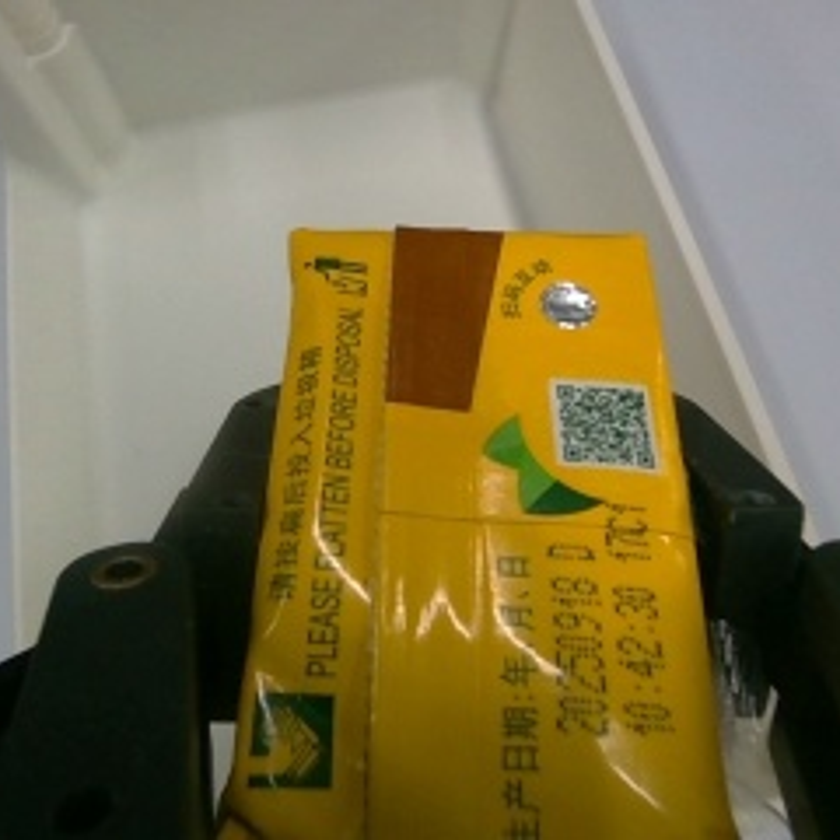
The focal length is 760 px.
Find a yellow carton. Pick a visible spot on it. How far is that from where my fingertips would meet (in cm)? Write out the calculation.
Where the fingertips would meet: pixel (475, 463), depth ≈ 11.2 cm
Yellow carton: pixel (470, 526), depth ≈ 7.4 cm
Ahead = object depth - fingertip depth = 7.4 - 11.2 = -3.8 cm
Right of the fingertips ≈ -0.3 cm
Down from the fingertips ≈ 0.4 cm
Total distance = √(ahead² + right² + down²) = √((-3.8)² + (-0.3)² + 0.4²) = 3.8 cm
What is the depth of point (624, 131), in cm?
22.6
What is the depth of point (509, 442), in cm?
7.8
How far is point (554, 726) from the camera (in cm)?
6.6
